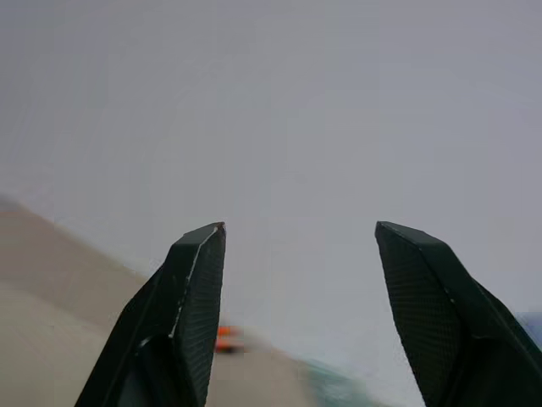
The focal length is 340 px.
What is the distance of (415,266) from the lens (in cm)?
7.6

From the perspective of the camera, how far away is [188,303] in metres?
0.07

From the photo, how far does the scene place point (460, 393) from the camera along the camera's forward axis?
6.5 cm

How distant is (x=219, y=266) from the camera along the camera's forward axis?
9.2cm

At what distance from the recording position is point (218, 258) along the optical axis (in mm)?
89

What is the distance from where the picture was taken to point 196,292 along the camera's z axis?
69 mm

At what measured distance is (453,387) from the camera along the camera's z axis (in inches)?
2.54

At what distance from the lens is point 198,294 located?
0.07m

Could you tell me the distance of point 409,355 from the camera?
81 mm
